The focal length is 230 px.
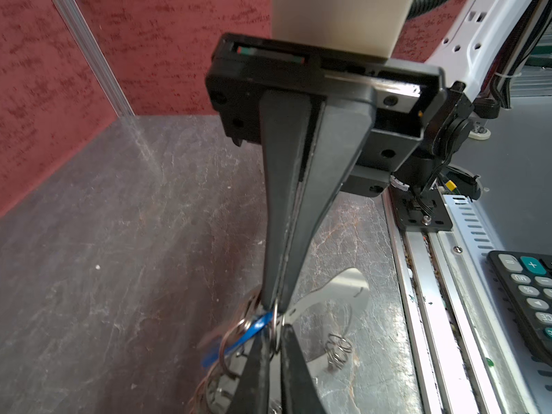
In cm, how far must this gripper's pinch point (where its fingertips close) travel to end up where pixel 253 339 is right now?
1.3

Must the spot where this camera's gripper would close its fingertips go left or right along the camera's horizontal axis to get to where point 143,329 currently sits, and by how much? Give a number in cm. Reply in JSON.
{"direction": "left", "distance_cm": 16.1}

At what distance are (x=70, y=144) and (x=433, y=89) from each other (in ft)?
2.570

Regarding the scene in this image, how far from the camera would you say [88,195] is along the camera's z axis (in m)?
0.466

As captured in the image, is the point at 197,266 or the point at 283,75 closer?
the point at 283,75

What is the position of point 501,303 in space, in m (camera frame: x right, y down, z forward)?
(0.251, 0.101, 0.261)

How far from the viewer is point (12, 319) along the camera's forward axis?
30.8 cm

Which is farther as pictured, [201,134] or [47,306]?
[201,134]

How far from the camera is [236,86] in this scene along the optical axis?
97mm

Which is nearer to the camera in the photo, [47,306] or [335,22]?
[335,22]

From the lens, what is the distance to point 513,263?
0.269 m

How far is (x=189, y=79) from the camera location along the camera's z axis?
0.655m

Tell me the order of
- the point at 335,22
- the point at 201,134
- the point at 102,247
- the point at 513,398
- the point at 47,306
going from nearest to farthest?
the point at 335,22 < the point at 513,398 < the point at 47,306 < the point at 102,247 < the point at 201,134

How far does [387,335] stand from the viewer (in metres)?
0.254

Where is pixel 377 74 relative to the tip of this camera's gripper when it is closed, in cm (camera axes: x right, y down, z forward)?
(4.3, -10.3, 0.3)

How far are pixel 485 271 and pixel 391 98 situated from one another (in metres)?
0.301

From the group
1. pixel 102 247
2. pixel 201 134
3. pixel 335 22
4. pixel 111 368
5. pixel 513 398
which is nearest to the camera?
pixel 335 22

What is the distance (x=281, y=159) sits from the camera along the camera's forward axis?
91mm

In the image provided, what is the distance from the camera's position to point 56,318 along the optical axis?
0.995 ft

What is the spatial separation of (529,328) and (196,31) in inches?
29.95

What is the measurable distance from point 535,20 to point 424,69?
0.629 meters

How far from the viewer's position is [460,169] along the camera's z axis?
0.407 meters

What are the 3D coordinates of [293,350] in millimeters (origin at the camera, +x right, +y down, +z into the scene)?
(6, 46, 80)

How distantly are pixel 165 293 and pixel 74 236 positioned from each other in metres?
0.222

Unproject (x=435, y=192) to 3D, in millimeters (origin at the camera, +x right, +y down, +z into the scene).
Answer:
(250, -22, 367)

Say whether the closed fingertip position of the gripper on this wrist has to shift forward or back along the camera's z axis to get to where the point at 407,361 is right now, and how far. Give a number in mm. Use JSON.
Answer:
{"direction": "forward", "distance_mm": 142}

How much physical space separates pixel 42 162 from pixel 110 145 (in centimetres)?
14.2
